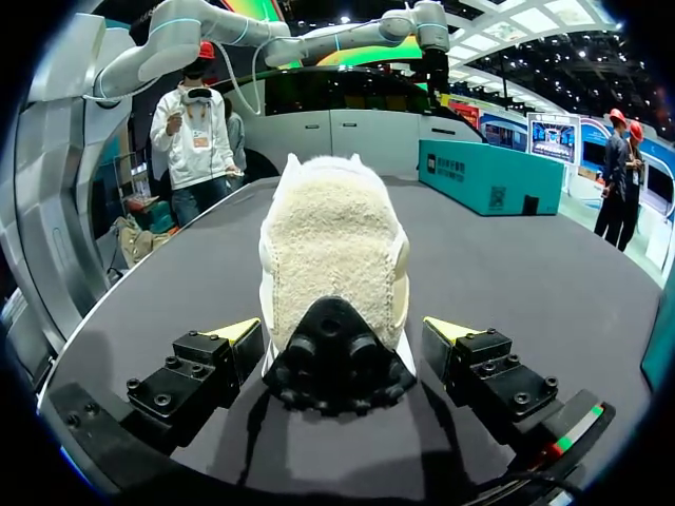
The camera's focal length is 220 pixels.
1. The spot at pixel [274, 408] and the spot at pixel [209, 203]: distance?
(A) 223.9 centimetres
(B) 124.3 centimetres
(B)
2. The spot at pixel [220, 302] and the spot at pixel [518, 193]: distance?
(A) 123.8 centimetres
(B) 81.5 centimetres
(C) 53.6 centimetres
(C)
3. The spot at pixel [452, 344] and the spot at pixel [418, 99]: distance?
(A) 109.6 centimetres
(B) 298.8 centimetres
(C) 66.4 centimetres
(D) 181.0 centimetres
(B)
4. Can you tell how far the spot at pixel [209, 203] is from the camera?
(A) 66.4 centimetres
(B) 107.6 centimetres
(B)
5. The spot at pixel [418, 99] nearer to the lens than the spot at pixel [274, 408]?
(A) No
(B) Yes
(A)
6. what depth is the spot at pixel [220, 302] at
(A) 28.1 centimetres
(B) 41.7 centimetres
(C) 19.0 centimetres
(C)
